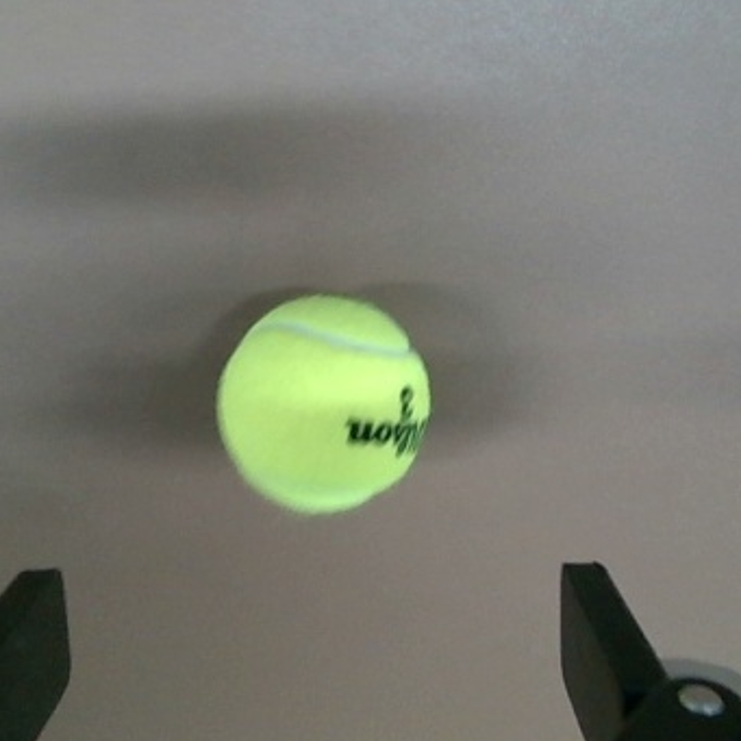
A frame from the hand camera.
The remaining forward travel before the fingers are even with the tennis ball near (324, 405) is 3.5 inches.
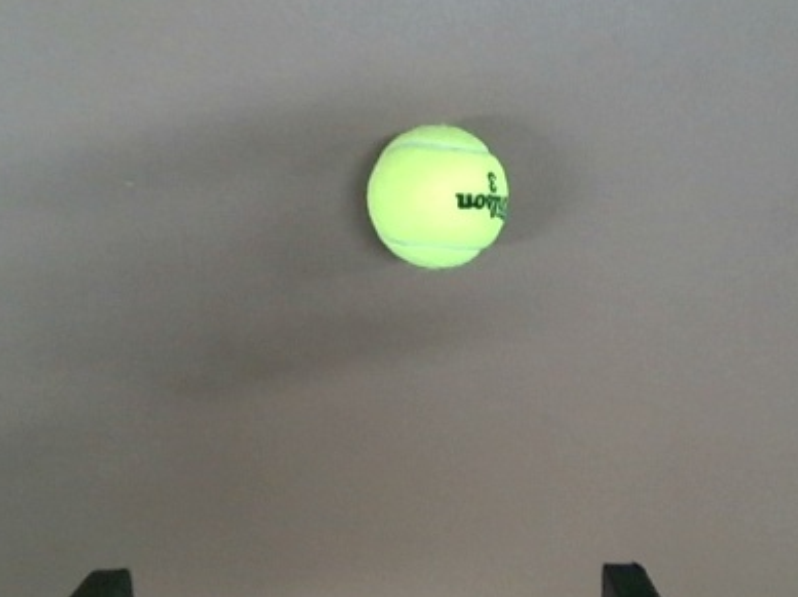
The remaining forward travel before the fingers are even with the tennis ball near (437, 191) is 8.2 inches.
